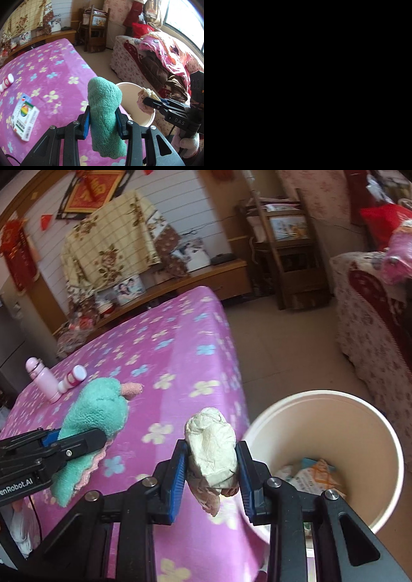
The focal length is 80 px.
Seen from the camera, the green fleece cloth at (105, 112) lies at a depth of 9.0 centimetres.
Of the purple flowered bedspread at (51, 66) and the spot at pixel (147, 66), the more distant from the viewpoint is the spot at pixel (147, 66).
Subtracting the depth of the spot at pixel (122, 41) from that of the spot at pixel (126, 24) gives 37.8 centimetres.
The estimated distance from the purple flowered bedspread at (51, 66) to the green fleece cloth at (105, 112) is 32.9 centimetres.
In the comparison between the spot at pixel (106, 118) and the spot at pixel (80, 44), the closer to the camera is the spot at pixel (106, 118).
